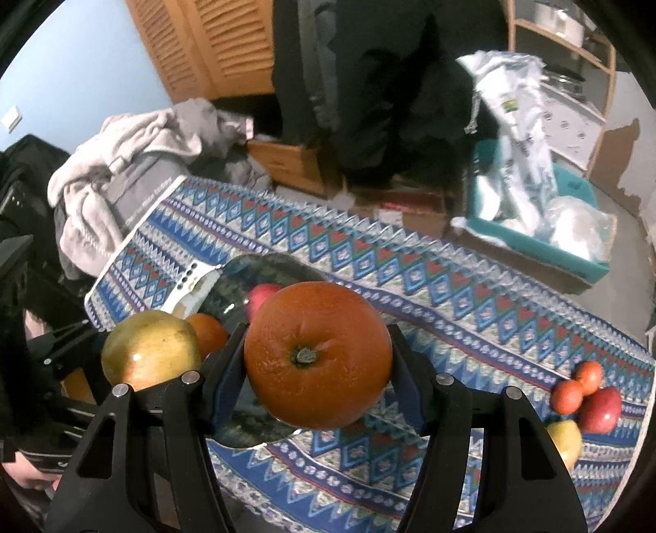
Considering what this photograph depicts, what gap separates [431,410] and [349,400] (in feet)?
0.093

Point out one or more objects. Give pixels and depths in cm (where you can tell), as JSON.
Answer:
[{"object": "yellow fruit", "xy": [568, 445]}, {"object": "red apple", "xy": [601, 408]}, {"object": "large orange", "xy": [318, 355], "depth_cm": 7.7}, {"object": "patterned blue tablecloth", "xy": [451, 295], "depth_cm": 27.2}, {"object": "teal bin", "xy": [540, 246]}]

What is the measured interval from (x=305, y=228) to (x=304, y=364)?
12.35 inches

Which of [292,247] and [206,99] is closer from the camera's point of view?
[292,247]

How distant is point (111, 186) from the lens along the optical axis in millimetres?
412

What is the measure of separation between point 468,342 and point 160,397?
0.297m

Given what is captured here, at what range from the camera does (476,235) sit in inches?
14.83

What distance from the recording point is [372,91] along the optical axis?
1.209 feet

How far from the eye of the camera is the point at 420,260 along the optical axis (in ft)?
0.977

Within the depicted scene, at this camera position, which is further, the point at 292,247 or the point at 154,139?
the point at 154,139

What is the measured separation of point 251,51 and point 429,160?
1.863 ft

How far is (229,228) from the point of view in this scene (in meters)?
0.421

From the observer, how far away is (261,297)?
0.268 meters

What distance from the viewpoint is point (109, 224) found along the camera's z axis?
16.54 inches

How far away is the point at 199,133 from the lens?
632mm

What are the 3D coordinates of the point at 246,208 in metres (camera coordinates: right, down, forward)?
(-0.124, -0.100, 0.425)

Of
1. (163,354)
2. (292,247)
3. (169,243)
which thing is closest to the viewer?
(163,354)

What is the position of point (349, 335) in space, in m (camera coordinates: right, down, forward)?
(0.011, 0.023, 0.081)
